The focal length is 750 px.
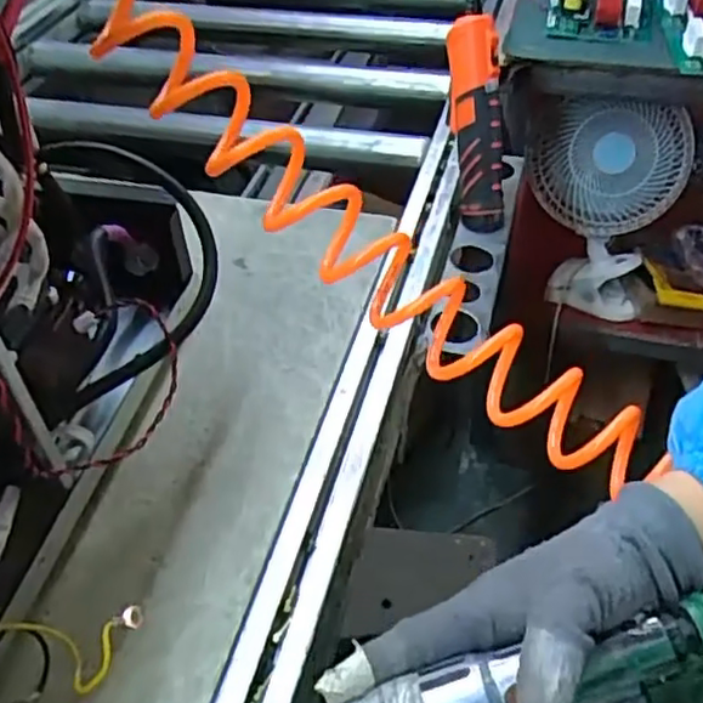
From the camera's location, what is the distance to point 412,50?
1.022 m

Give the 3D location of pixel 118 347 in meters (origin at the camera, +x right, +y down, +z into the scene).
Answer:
(-0.185, -0.004, 0.604)

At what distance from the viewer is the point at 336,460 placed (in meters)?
0.521

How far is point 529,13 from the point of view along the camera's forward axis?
887 mm

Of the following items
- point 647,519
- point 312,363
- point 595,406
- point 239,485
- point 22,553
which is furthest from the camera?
point 595,406

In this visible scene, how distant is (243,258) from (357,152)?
22.8cm

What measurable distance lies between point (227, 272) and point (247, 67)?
393 mm

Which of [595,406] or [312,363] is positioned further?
[595,406]

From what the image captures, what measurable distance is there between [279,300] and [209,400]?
0.114 meters

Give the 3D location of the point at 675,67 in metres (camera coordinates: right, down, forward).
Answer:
(0.351, -0.308, 0.792)

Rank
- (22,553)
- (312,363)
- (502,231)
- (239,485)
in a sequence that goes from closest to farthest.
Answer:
(22,553) < (239,485) < (312,363) < (502,231)

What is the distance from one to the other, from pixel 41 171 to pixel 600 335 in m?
0.841

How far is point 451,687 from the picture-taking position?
0.330m

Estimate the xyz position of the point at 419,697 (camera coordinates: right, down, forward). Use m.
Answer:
(0.029, 0.146, 0.328)

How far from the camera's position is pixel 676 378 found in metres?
1.130

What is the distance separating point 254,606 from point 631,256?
816 mm

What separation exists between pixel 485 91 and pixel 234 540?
0.445 metres

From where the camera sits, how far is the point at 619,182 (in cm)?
97.2

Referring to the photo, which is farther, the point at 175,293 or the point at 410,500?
the point at 410,500

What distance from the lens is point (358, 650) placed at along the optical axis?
1.135 ft

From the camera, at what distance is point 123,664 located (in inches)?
16.90

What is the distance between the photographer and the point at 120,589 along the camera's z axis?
462mm

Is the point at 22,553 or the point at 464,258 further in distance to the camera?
the point at 464,258
